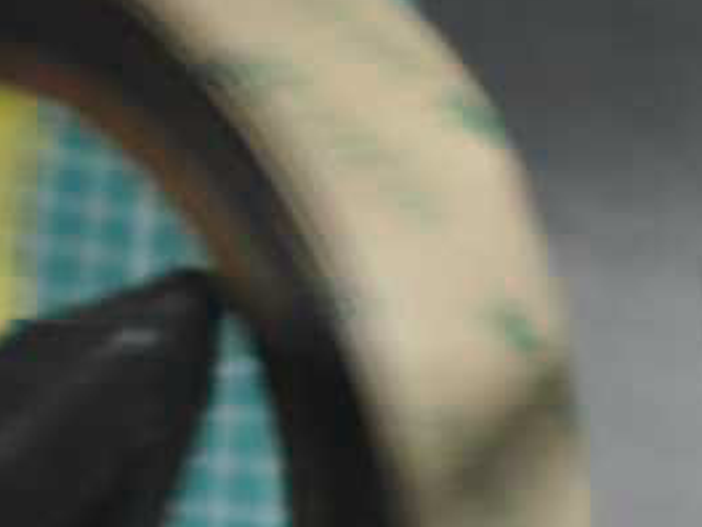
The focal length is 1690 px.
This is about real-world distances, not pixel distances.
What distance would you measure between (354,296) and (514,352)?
2.1 cm

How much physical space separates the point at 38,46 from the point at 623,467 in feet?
0.790

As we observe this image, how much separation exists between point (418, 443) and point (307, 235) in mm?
21

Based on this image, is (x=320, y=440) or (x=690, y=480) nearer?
(x=320, y=440)

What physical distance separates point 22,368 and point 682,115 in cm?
32.5

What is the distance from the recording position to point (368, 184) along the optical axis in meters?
0.153

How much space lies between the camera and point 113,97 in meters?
0.164

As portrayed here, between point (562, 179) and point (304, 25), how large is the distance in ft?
0.829

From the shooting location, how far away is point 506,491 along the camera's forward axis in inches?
6.25

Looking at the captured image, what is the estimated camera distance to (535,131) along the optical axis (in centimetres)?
41.2

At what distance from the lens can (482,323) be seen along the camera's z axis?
158 mm

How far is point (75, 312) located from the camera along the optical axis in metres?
0.144

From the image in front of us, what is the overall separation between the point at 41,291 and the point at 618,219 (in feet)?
0.463

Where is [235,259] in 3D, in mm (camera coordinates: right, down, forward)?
(-11, 0, 157)

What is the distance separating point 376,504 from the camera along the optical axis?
150mm

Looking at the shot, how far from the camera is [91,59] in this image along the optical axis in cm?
16.6

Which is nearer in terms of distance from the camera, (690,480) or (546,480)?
(546,480)

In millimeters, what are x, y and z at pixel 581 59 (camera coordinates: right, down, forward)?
(58, -52, 425)

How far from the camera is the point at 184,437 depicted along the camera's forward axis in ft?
0.516

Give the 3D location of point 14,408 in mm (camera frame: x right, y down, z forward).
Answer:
(-23, 10, 118)
